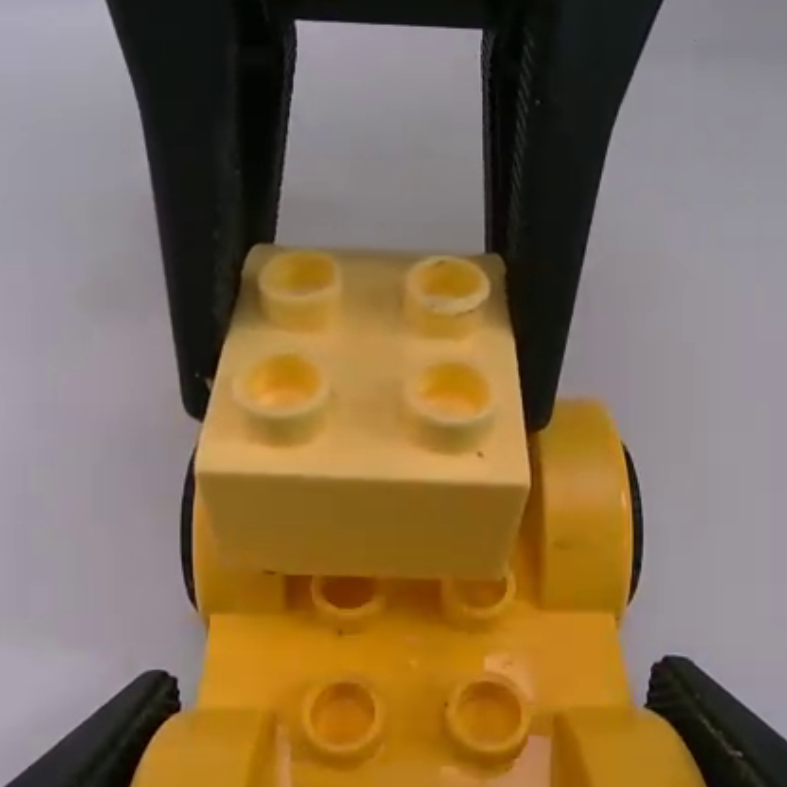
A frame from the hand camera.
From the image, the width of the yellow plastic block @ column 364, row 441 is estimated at 32 millimeters.
